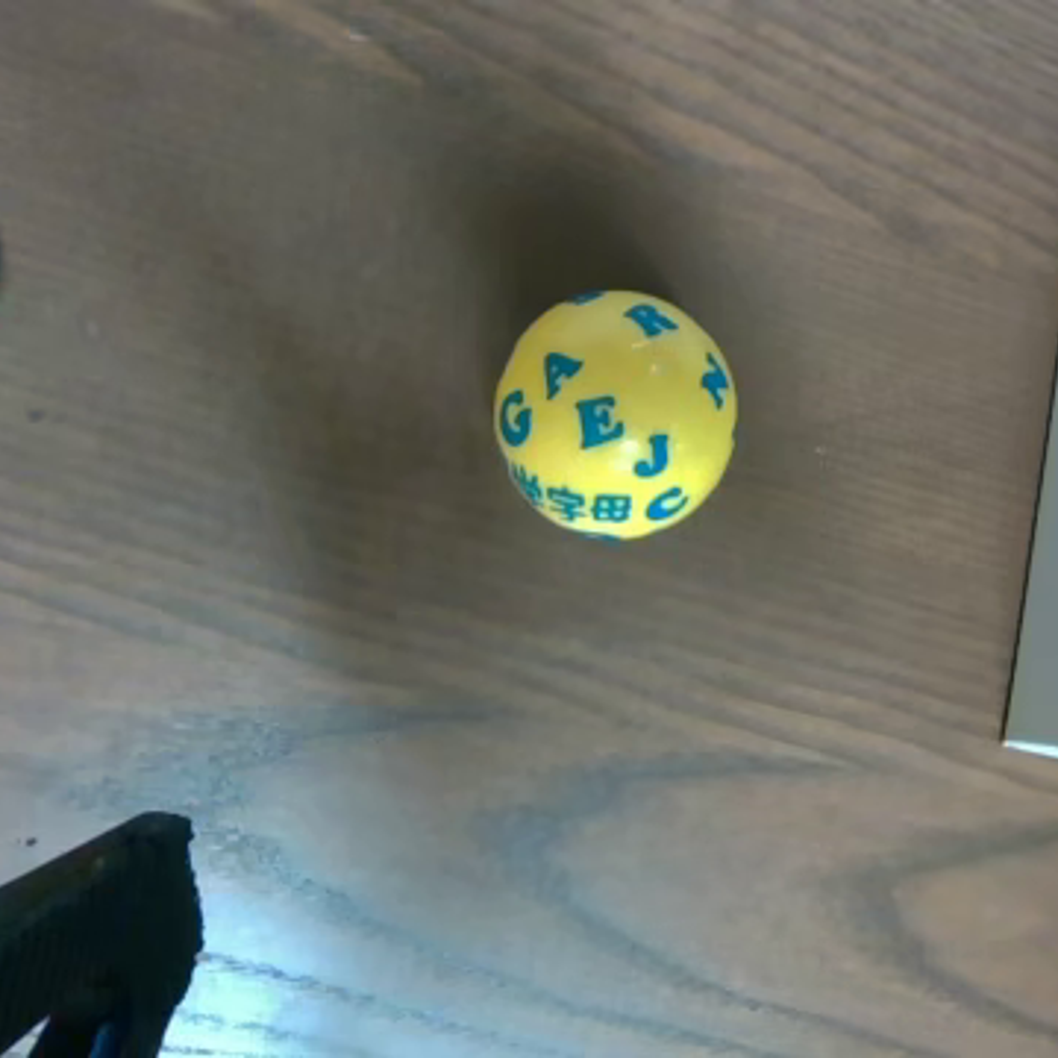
teleop here, will the smooth yellow ball @ column 615, row 395 fit between the pads at 9 cm open? (Y/N) -> Y
